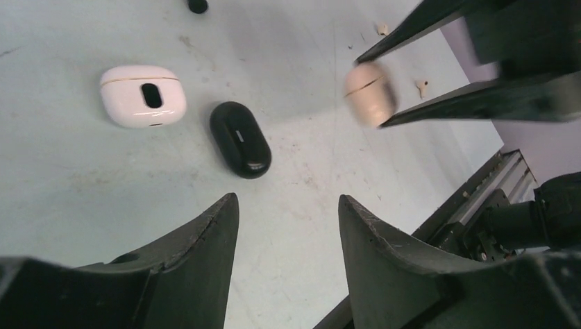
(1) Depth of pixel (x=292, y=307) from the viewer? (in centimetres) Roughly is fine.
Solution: 23 centimetres
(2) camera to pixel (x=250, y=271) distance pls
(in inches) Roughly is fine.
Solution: 9 inches
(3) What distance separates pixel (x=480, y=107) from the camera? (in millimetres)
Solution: 168 millimetres
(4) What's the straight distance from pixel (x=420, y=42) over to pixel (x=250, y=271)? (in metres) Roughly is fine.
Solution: 0.53 metres
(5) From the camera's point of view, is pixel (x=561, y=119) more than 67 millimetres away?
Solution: yes
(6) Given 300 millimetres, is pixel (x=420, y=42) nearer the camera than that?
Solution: no
